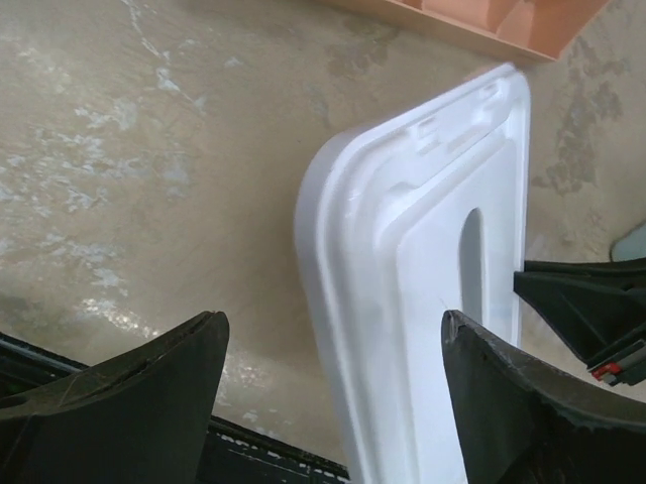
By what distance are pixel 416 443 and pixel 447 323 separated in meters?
0.106

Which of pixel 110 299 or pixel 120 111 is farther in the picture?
pixel 110 299

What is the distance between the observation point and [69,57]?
280 mm

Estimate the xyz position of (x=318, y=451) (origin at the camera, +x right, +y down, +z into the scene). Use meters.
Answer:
(-0.004, 0.204, 0.421)

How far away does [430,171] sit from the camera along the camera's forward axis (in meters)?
0.177

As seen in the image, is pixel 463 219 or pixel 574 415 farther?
pixel 463 219

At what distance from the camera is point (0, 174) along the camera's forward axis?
0.279 meters

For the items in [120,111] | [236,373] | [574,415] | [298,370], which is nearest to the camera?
[574,415]

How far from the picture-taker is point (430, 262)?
191 mm

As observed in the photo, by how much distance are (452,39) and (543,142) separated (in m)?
0.170

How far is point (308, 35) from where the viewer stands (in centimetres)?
33.5

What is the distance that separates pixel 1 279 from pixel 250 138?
0.614 feet

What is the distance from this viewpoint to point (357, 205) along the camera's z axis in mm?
141

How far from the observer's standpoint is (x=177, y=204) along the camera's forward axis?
1.058 feet

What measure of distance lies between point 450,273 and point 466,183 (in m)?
0.045

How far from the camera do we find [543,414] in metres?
0.067

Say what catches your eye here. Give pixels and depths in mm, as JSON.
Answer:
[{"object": "peach slotted organizer", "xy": [487, 21], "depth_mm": 362}]

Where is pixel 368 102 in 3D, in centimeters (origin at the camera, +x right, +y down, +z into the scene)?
(4.0, -11.8, 36.7)
